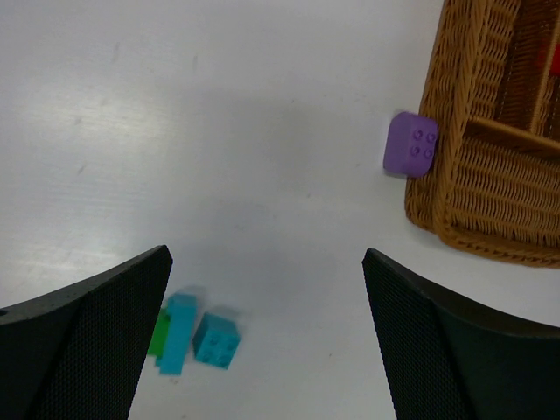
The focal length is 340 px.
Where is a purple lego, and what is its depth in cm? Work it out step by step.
Pixel: (413, 133)
Endpoints: (405, 174), (416, 114)
Apparent size = √((416 - 405)² + (174 - 114)²) = 61 px
Actual size ≈ 5.8 cm
Distance from the camera = focal length × actual size / apparent size = 340 × 5.8 / 61 = 32.3 cm
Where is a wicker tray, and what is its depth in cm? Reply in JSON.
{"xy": [488, 194], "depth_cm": 40.4}
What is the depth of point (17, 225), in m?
0.28
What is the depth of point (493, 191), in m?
0.41
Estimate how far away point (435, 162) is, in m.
0.34
